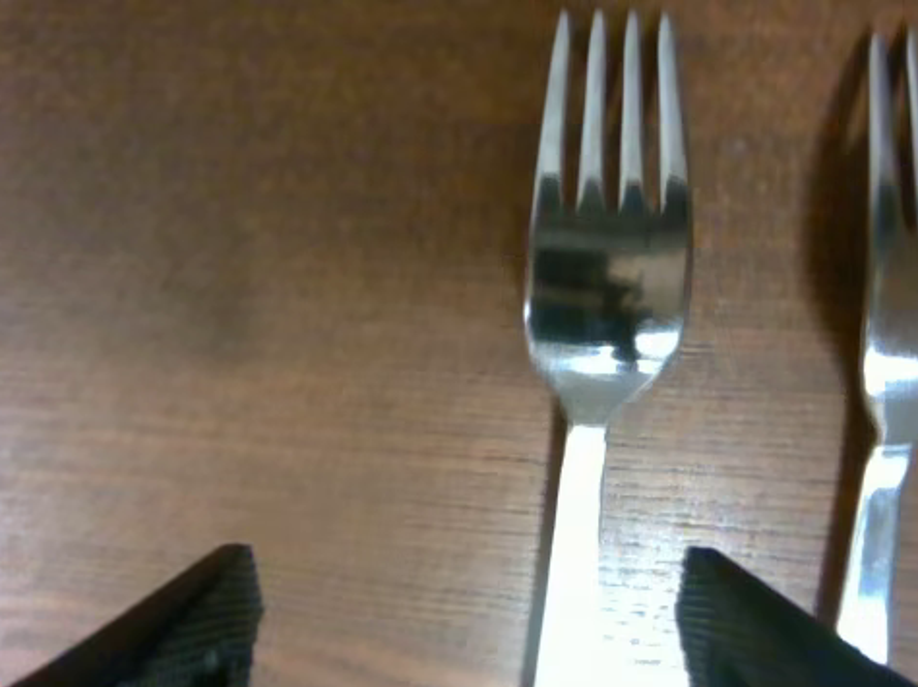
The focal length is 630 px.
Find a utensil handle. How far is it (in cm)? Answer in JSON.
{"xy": [864, 612], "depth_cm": 13.0}
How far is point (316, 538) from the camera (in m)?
0.137
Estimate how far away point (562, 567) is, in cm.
13.3
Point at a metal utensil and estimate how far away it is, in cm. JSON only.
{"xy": [611, 254], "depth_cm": 10.4}
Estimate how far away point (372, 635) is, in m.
0.142
